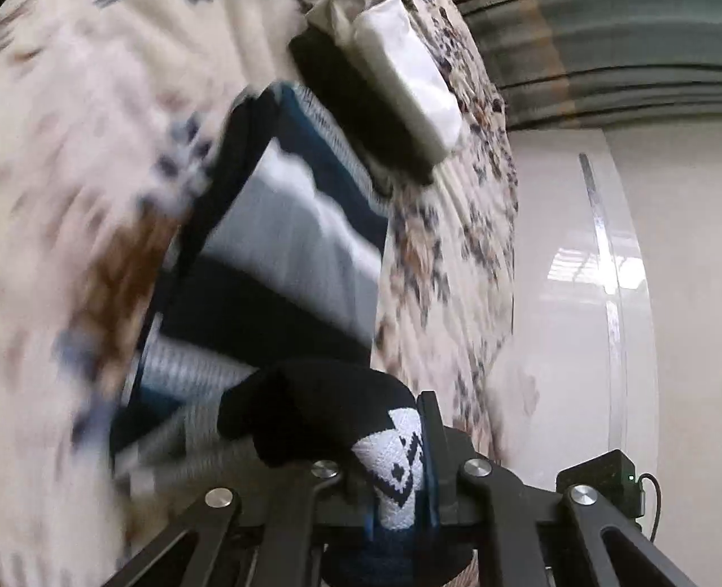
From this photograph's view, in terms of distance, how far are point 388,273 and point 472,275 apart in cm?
31.3

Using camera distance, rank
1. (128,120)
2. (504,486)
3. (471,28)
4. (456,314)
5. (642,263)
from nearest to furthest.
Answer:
(504,486), (128,120), (456,314), (642,263), (471,28)

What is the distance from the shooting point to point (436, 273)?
1.981ft

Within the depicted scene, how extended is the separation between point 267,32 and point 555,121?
1.615 m

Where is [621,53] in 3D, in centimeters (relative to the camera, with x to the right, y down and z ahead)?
(112.5, -112.7, 94.2)

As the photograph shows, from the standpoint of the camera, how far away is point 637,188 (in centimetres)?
102.9

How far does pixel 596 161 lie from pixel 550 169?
0.767 ft

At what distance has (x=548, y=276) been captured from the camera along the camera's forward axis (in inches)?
40.99

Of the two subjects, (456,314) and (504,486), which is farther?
(456,314)

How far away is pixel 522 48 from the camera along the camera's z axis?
116.6 centimetres

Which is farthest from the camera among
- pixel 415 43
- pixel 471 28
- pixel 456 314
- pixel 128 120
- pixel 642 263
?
pixel 471 28

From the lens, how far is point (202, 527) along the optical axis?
55mm

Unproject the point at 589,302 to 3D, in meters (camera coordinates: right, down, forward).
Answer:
(0.722, 0.021, 0.929)

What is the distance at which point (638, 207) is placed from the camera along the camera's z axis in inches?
39.01

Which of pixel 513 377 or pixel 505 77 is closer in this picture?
pixel 513 377

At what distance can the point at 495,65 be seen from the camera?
1.292 meters

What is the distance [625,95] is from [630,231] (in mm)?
803

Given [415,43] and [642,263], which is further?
[642,263]

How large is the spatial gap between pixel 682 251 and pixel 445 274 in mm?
995

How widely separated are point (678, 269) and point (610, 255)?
273 millimetres

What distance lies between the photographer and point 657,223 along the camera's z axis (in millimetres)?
920

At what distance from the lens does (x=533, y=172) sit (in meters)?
1.291

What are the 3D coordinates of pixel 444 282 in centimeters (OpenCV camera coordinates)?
(15.4, -2.0, 62.7)
